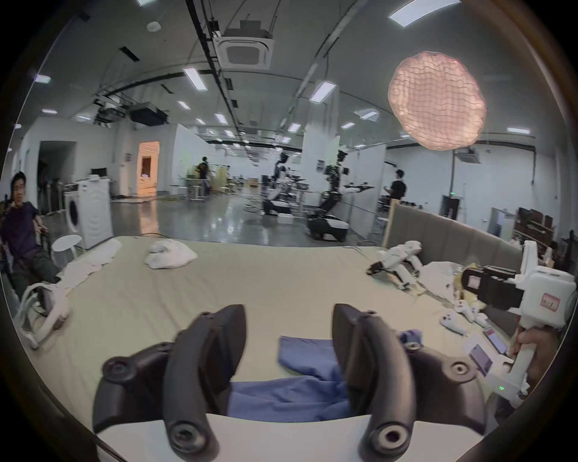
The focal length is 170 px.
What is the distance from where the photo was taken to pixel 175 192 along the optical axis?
17.419 ft

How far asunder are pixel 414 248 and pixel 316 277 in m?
0.61

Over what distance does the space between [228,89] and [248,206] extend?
4.98 m

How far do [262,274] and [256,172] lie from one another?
263.44 inches

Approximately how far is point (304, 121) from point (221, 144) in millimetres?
3643

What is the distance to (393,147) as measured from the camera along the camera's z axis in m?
6.79

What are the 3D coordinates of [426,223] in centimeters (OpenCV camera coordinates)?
(84.3, -4.8, 83.1)

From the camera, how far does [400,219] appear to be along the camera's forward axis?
3.450ft

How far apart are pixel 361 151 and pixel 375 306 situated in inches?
135.95

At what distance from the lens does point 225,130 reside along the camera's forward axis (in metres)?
6.43

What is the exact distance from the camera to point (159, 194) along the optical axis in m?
5.39

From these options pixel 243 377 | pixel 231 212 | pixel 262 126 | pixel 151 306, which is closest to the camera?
pixel 243 377

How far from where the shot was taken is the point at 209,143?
6.29 m

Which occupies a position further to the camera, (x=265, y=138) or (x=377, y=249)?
(x=265, y=138)

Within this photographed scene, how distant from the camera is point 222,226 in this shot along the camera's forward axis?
9.703 ft

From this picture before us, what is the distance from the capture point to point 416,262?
795mm

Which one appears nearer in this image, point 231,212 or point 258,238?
point 258,238

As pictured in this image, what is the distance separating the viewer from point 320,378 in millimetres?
278

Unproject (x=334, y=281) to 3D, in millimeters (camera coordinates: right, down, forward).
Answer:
(192, 216, 700)

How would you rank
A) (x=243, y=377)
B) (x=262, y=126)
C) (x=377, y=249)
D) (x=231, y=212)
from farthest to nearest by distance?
(x=262, y=126) → (x=231, y=212) → (x=377, y=249) → (x=243, y=377)

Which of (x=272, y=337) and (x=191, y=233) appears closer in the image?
(x=272, y=337)

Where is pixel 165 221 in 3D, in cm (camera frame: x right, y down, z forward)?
(-250.4, -20.0, 286.3)

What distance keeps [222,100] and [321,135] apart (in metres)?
4.15
